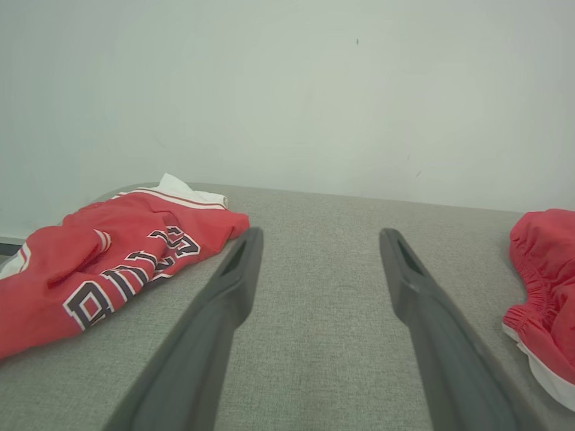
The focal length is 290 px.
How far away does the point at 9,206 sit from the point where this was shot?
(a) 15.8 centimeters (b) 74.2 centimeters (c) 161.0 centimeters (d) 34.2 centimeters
(b)

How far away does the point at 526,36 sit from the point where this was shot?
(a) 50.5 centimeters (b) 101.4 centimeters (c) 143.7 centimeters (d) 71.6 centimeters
(a)

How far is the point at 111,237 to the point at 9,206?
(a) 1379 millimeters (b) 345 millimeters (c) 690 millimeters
(c)

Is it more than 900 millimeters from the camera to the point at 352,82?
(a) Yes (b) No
(b)

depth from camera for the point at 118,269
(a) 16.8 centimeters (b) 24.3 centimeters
(b)

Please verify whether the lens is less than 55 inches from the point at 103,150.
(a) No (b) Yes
(b)

